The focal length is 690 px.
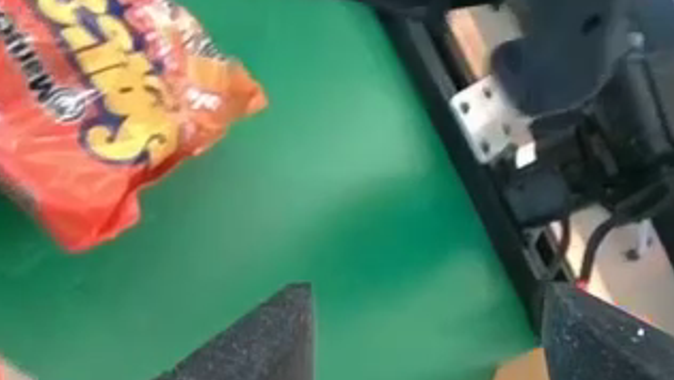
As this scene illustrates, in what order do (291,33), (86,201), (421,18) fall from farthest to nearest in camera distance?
(291,33) → (421,18) → (86,201)

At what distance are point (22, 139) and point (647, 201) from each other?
1.182 ft

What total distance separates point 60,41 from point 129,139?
0.032 m

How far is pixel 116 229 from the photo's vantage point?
0.189 metres

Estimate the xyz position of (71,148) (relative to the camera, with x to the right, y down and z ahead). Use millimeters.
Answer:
(-71, -11, 187)

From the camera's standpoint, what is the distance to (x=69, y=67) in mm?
191

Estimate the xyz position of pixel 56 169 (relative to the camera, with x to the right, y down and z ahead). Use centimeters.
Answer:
(-7.3, -0.5, 18.2)

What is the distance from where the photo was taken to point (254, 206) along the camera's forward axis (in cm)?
29.7

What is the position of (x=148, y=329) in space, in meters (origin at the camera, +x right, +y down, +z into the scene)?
(-0.063, 0.047, 0.235)

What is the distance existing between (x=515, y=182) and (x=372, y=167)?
0.131 m

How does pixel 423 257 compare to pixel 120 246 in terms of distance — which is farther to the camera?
pixel 423 257

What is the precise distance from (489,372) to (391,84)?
18.4 centimetres

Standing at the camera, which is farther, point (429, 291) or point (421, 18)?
point (429, 291)

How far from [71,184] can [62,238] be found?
0.046 feet

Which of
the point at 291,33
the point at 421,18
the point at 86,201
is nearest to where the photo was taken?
the point at 86,201

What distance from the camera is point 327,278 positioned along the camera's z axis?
1.036ft

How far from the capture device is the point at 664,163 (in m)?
0.397

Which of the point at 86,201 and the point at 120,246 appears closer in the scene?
the point at 86,201

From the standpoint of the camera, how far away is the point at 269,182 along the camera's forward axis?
0.311m

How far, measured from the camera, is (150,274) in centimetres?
24.4

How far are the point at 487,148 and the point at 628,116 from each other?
0.312ft

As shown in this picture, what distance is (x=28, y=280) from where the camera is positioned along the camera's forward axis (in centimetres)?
21.0

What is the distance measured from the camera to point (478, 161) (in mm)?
456
